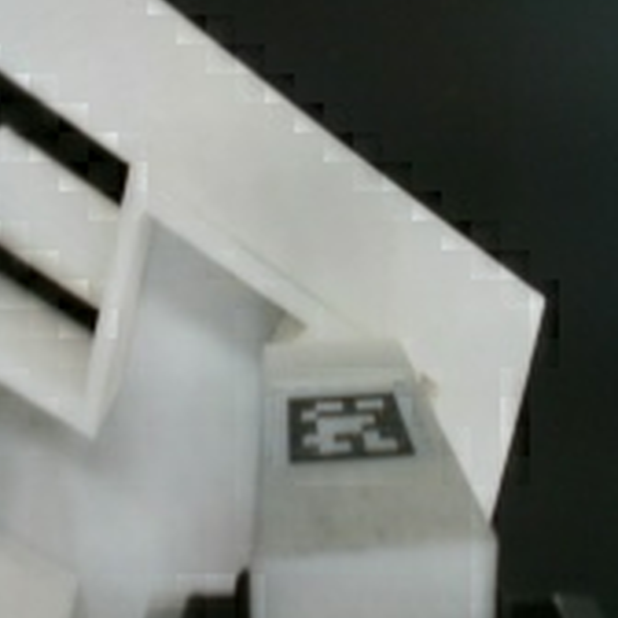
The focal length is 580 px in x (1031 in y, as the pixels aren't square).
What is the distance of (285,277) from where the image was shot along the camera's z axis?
0.430 ft

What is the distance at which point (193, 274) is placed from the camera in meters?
0.160

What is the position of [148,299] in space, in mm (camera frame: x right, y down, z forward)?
(-43, -1, 160)

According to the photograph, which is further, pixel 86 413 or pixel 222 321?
pixel 222 321

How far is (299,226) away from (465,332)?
0.042m

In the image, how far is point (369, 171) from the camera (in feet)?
0.428

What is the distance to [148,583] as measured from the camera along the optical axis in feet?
0.549

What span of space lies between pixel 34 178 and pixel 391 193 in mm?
87

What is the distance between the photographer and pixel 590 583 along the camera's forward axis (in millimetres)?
179

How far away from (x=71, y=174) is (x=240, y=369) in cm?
5.1

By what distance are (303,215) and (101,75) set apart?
1.78 inches

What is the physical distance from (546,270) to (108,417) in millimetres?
126

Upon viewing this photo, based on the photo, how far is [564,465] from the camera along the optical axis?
6.84 inches

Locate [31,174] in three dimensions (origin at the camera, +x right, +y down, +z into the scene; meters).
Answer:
(-0.068, -0.018, 0.145)

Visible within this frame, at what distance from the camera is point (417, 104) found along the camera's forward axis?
6.27 inches

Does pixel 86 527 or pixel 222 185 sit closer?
pixel 222 185

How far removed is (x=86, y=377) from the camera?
145mm

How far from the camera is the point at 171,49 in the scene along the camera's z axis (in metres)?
0.124

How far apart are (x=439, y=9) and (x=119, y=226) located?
8.9 cm

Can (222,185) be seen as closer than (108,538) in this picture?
Yes

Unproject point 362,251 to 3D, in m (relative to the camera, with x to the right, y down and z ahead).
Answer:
(0.012, -0.007, 0.132)
